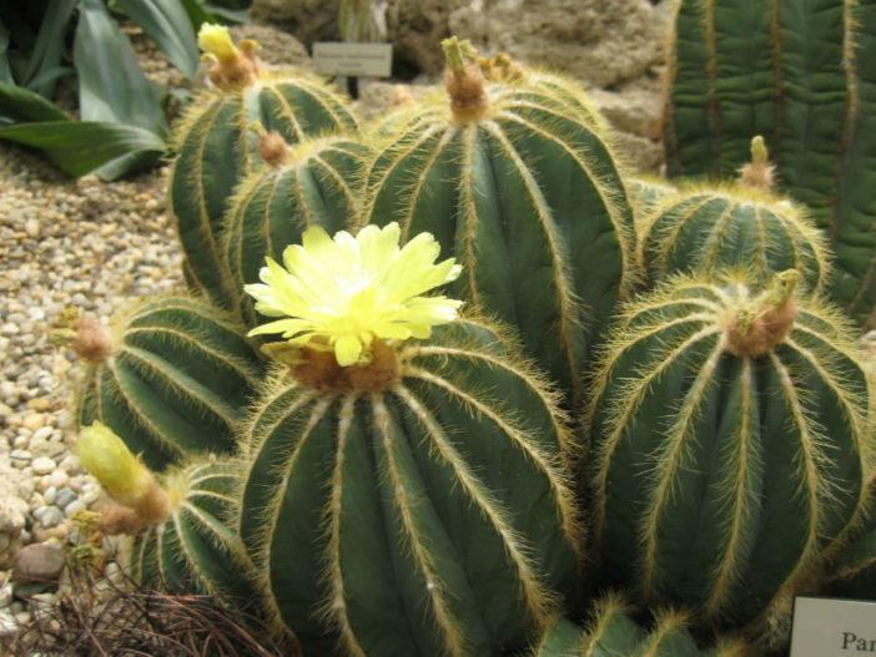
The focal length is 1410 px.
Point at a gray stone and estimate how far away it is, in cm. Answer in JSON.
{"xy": [39, 564], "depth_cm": 54.9}
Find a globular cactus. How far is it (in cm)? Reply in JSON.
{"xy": [514, 201], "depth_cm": 44.6}
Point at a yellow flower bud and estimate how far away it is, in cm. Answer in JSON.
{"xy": [114, 465], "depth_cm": 42.2}
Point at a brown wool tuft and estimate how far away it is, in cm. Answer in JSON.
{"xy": [348, 375], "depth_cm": 38.2}
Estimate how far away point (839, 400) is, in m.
0.405
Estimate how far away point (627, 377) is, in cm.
43.4
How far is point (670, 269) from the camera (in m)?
0.494
